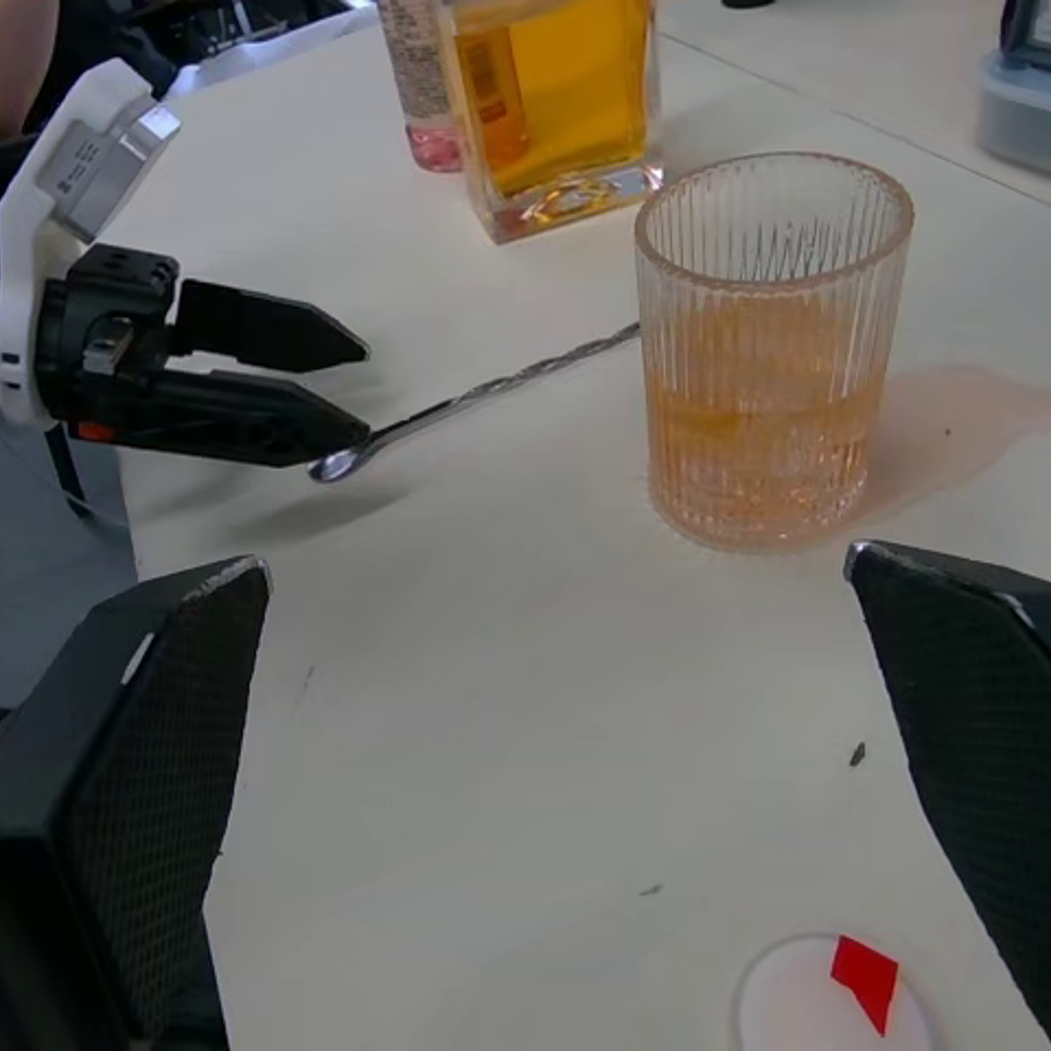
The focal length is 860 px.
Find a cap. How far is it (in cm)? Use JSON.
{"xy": [835, 1001], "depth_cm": 16.9}
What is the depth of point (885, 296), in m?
0.211
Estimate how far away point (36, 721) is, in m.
0.063
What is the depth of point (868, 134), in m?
0.428
